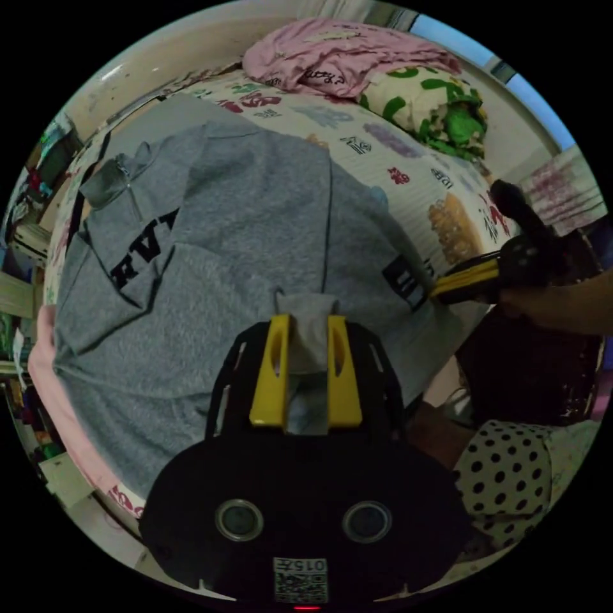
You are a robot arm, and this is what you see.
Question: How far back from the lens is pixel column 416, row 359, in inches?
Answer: 11.5in

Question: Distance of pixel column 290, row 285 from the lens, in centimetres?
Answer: 27.7cm

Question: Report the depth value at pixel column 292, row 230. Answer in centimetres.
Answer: 28.9cm

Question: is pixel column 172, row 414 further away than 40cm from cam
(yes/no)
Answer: no

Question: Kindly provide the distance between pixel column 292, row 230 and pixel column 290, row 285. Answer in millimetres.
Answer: 98mm

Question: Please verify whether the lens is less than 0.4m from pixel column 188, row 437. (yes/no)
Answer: yes

